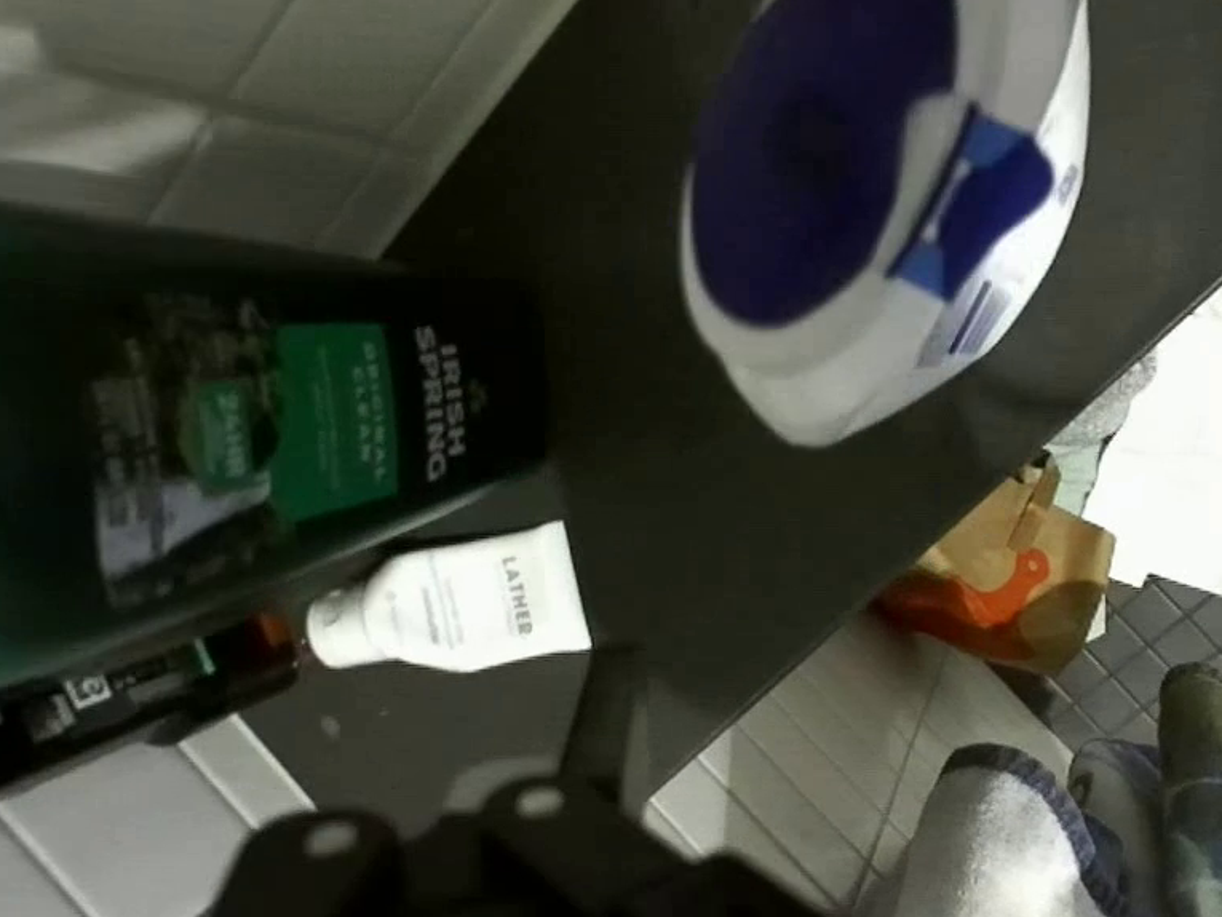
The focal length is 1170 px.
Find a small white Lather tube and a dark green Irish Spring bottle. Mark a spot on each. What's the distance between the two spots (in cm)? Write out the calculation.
Small white Lather tube: at (460, 603), depth ≈ 42.8 cm
Dark green Irish Spring bottle: at (160, 428), depth ≈ 22.9 cm
Gap in the image plane ≈ 4.0 cm
Depth gap = 42.8 - 22.9 = 19.9 cm
Straight-line distance = √(gap in the image plane² + depth gap²) = √(4.0² + 19.9²) = 20.3 cm
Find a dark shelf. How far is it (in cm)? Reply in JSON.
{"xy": [719, 540], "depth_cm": 40.6}
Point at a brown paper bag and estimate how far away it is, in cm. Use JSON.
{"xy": [1023, 588], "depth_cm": 105.4}
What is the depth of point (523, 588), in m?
0.426
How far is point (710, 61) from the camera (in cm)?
36.8
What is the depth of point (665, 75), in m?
0.372
